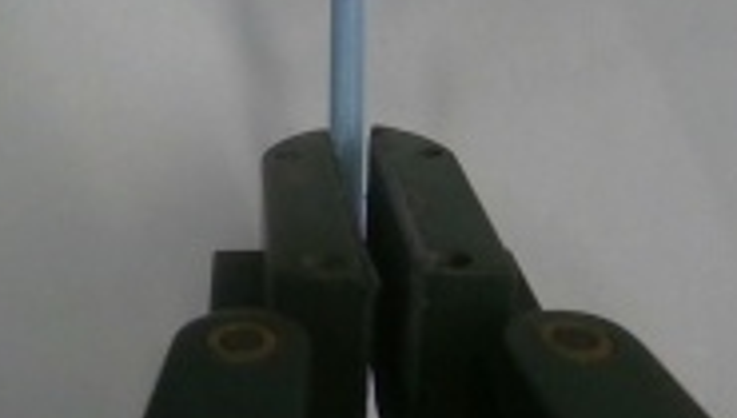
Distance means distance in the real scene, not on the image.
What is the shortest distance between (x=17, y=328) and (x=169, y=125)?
38mm

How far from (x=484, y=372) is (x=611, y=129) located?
0.263 ft

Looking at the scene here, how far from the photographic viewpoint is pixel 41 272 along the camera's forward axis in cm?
12.6

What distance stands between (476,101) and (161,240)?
55 millimetres

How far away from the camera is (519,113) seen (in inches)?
5.64

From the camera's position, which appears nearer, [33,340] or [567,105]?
[33,340]

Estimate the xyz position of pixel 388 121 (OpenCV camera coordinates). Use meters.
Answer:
(0.003, -0.014, 0.139)

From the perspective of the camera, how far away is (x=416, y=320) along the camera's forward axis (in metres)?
0.076

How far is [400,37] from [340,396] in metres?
0.079

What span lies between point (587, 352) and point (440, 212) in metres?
0.021

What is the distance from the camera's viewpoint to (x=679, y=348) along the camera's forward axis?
14.3 centimetres

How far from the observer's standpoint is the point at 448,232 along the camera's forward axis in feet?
0.268

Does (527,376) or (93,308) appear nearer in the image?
(527,376)

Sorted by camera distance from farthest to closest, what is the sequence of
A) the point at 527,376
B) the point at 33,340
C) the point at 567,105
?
the point at 567,105
the point at 33,340
the point at 527,376

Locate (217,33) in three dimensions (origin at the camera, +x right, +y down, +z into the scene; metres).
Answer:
(-0.024, -0.028, 0.136)

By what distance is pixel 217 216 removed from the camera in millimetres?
132

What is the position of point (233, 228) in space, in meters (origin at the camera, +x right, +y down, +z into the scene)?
(-0.021, 0.003, 0.132)

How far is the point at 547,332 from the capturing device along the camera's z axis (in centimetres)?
7.4

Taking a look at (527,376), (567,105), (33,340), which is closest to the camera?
(527,376)

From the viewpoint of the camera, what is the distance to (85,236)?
128 mm

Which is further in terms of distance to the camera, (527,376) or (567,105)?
(567,105)

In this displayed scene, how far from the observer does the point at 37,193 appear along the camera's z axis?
0.128m

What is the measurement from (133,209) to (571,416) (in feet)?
0.277
